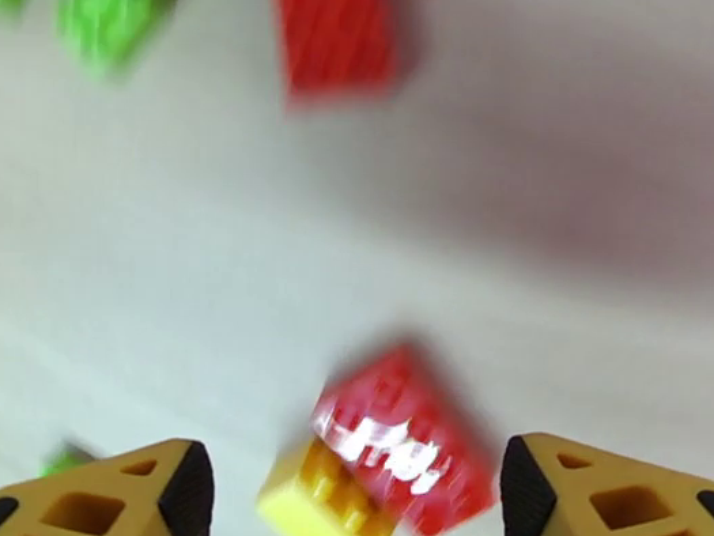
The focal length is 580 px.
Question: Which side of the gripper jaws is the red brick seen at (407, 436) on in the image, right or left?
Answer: Right

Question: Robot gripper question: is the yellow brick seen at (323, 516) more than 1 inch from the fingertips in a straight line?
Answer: Yes

